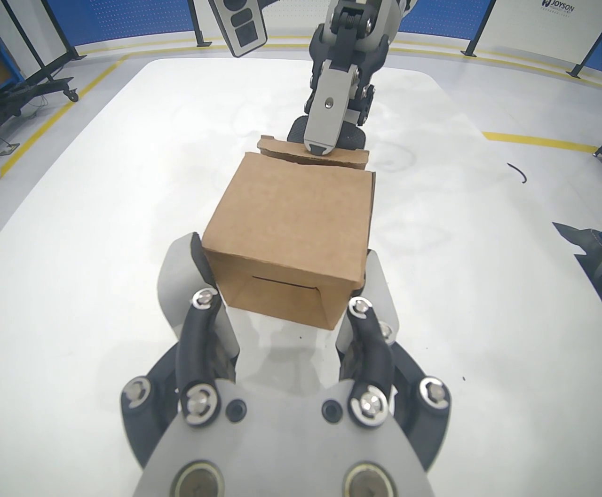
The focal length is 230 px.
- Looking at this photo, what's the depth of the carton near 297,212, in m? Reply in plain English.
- The carton near 297,212 has a depth from the camera of 0.117 meters.
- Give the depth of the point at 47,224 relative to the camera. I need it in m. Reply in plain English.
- The range from the camera to the point at 47,224 is 0.209 meters.
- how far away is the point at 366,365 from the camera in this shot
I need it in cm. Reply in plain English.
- The range from the camera to the point at 366,365 is 6.9 centimeters.
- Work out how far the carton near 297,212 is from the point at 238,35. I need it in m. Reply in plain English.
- The segment joining the carton near 297,212 and the point at 238,35 has a length of 0.168 meters.
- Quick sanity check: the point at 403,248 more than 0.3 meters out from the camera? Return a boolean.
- False
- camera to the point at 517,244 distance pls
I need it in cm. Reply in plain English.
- Looking through the camera, the point at 517,244 is about 21.0 centimeters away.
